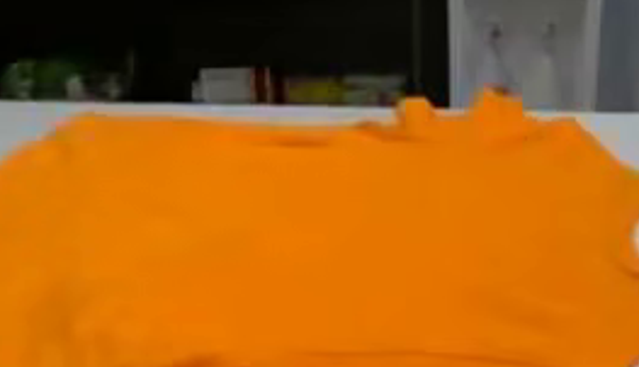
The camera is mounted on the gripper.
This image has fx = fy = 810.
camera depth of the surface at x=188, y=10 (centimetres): 216.5
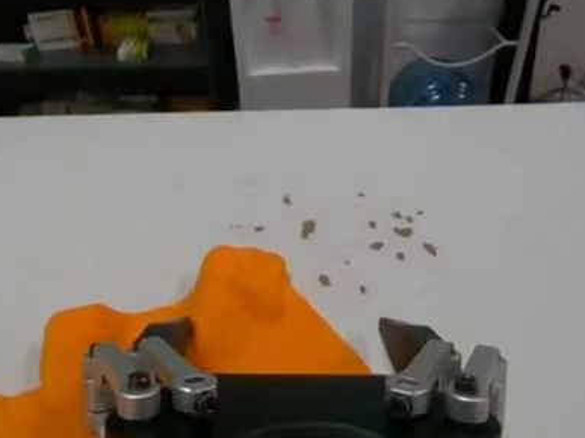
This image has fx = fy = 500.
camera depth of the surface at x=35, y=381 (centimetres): 22.9
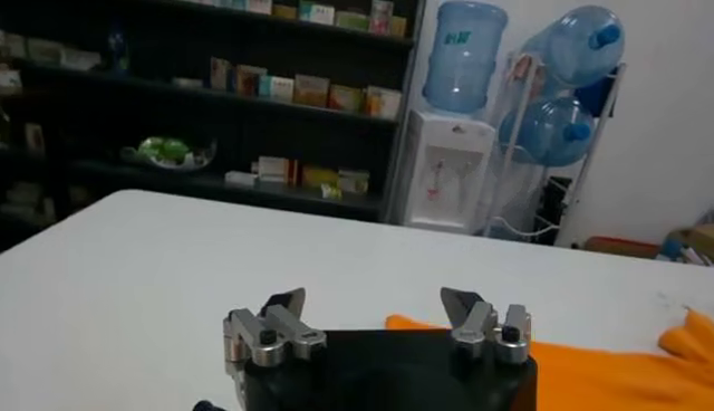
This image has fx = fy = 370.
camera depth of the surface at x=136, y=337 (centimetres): 32.1
